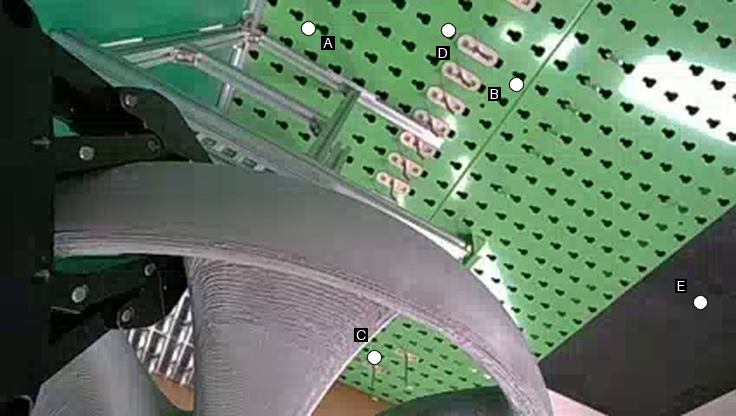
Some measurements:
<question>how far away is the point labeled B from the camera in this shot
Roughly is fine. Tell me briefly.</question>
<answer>Somewhere near 0.68 meters.</answer>
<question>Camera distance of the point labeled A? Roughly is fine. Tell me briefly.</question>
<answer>Close to 0.67 meters.</answer>
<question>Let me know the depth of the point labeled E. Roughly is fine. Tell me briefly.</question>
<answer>Roughly 0.96 meters from the viewpoint.</answer>
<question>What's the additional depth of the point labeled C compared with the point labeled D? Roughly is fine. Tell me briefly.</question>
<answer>Roughly 0.43 meters.</answer>
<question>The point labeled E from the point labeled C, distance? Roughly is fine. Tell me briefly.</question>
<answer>Roughly 0.87 meters in a straight line.</answer>
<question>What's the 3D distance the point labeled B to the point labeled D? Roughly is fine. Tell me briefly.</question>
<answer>They're about 0.16 meters apart.</answer>
